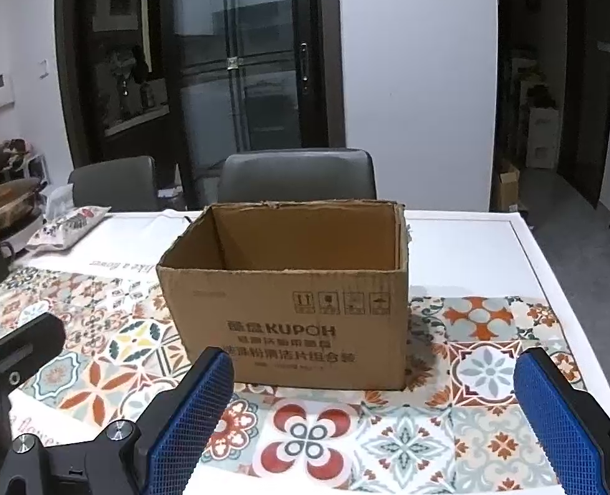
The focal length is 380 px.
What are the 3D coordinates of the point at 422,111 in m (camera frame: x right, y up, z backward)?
(0.437, 0.522, -1.353)

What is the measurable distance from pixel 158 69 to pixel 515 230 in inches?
145.64

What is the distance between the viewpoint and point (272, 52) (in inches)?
58.61

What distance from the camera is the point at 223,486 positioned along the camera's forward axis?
0.294 metres

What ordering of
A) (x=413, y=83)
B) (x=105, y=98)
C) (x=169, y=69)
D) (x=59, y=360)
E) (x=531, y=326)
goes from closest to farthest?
(x=531, y=326), (x=59, y=360), (x=413, y=83), (x=169, y=69), (x=105, y=98)

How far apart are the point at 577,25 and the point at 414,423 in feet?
11.618

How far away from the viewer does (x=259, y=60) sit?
1.521 metres

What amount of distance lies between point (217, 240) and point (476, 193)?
4.190 ft

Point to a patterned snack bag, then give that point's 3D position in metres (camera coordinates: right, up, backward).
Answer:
[62, 226], at (-0.584, 0.045, -0.783)

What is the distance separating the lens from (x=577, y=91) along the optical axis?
2474mm

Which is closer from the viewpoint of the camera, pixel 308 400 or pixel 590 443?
pixel 590 443

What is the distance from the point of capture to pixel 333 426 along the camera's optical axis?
343 millimetres

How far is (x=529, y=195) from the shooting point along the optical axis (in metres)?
2.547

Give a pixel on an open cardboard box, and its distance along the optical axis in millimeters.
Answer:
(287, 303), 330 millimeters

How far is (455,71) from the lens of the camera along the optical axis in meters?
1.243

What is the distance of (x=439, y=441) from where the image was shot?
305mm

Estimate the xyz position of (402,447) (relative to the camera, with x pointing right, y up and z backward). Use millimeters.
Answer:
(82, -184, -308)

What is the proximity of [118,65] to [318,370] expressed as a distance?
323.8 cm

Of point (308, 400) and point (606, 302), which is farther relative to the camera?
point (606, 302)
